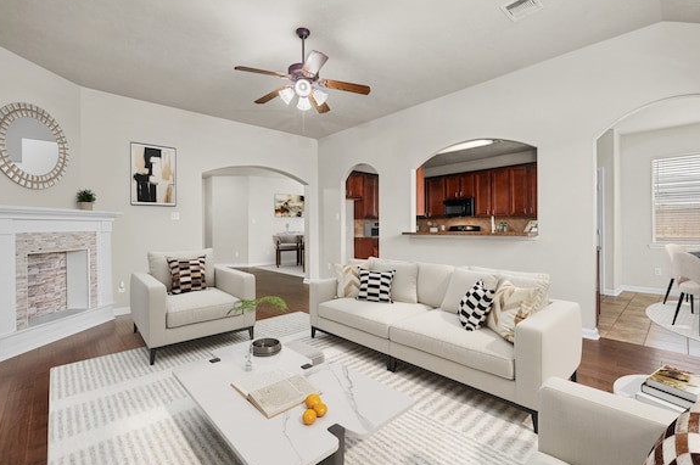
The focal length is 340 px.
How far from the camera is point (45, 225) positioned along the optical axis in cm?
362

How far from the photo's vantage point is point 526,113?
3843mm

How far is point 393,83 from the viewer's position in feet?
13.9

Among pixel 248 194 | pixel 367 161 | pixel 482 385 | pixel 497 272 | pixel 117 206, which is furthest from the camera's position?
pixel 248 194

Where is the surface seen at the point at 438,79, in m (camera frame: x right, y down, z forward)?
(1.08, -1.85, 4.14)

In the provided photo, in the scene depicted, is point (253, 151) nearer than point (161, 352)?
No

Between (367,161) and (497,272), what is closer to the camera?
(497,272)

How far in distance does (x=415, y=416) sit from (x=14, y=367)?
3373mm

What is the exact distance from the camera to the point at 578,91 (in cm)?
346

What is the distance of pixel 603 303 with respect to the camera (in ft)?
16.2

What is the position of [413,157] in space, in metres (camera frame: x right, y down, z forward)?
(0.95, -1.11, 5.06)

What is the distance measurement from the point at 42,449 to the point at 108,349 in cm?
160

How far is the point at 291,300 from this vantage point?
5.36m

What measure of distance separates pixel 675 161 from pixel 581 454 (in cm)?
649

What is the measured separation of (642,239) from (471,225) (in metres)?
2.93

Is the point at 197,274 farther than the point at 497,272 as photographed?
Yes

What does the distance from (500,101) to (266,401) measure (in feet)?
13.3

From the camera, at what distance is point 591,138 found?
3.38 m

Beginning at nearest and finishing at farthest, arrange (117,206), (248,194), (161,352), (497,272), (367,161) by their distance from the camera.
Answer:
(497,272)
(161,352)
(117,206)
(367,161)
(248,194)

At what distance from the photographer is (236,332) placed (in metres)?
3.73

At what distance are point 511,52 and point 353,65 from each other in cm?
165

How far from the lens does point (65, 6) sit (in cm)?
284

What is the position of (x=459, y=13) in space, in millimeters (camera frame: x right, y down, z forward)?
(919, -1825, 2862)
